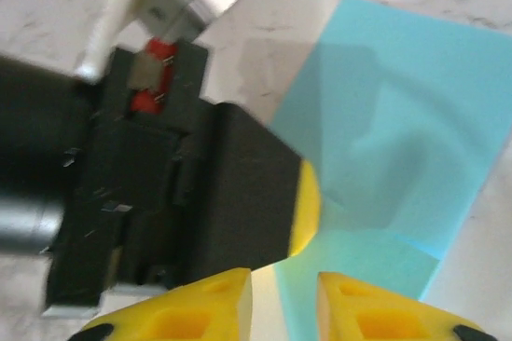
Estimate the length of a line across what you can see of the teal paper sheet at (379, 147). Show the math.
Actual size ~ 15.6 cm
Endpoints: (286, 321), (448, 21)
Size in pixels = sqrt((448 - 286)**2 + (321 - 21)**2) = 341 px
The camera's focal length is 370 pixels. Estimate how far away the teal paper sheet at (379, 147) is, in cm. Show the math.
Distance from the camera = focal length * actual size / size in pixels = 370 * 15.6 / 341 = 16.9 cm
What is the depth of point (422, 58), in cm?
17.2
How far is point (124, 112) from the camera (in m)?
0.083
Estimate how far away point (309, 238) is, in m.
0.144
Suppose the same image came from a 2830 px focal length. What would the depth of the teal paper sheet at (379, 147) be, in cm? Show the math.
Distance from the camera = focal length * actual size / size in pixels = 2830 * 15.6 / 341 = 129.5 cm
